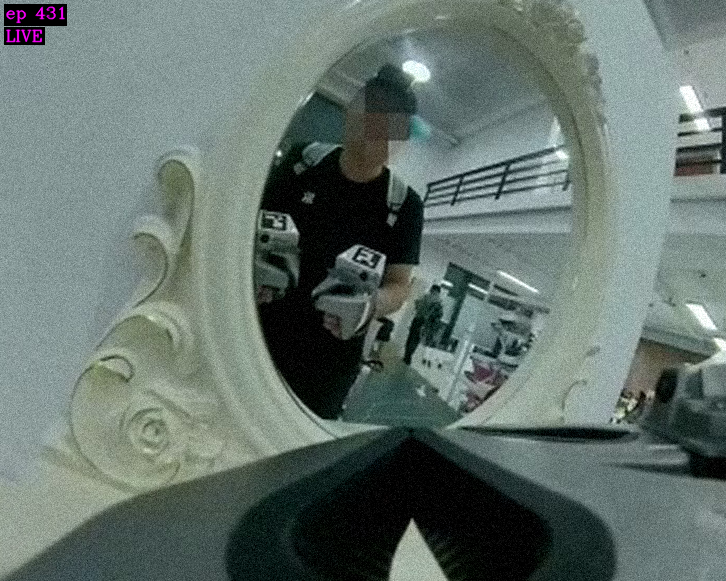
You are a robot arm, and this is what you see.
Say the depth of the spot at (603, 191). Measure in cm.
Roughly 39 cm
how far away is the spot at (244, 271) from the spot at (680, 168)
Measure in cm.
Roughly 351 cm
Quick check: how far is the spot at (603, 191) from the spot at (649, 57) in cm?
Roughly 53 cm
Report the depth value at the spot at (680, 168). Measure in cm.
Roughly 189 cm
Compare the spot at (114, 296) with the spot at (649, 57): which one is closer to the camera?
The spot at (114, 296)
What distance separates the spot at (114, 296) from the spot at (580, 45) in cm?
Roughly 65 cm
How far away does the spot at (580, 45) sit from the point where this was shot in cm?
Roughly 31 cm
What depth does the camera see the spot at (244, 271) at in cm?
Roughly 25 cm
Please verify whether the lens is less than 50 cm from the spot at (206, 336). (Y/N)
Y
